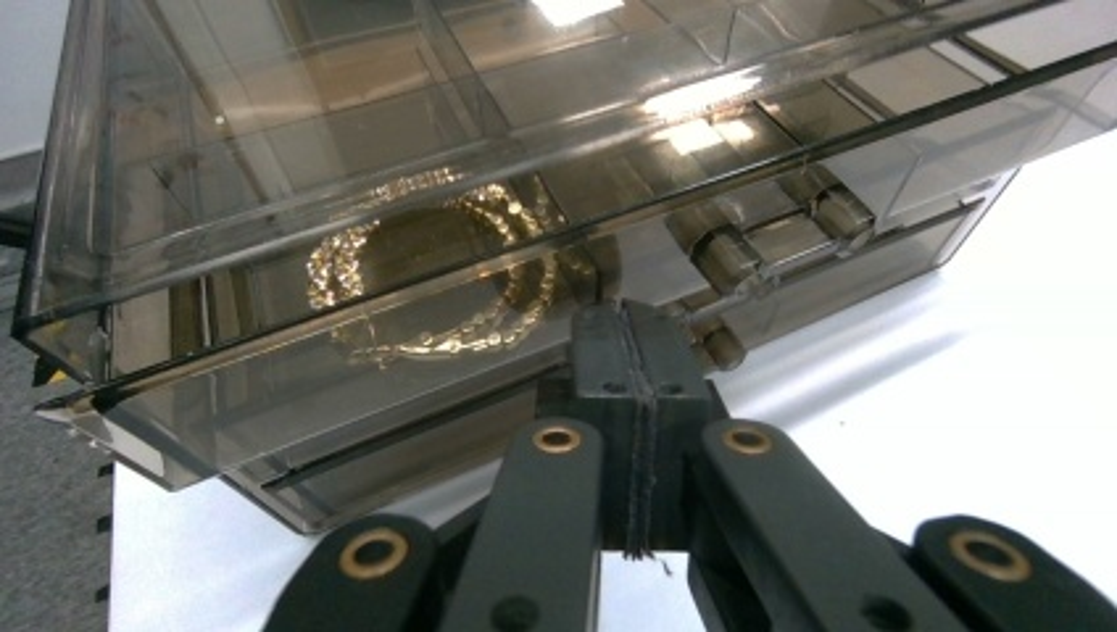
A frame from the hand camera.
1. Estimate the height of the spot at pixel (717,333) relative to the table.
Approx. 2.4cm.
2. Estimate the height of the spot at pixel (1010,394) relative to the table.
Approx. 0.0cm.
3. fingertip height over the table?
Approx. 6.9cm.
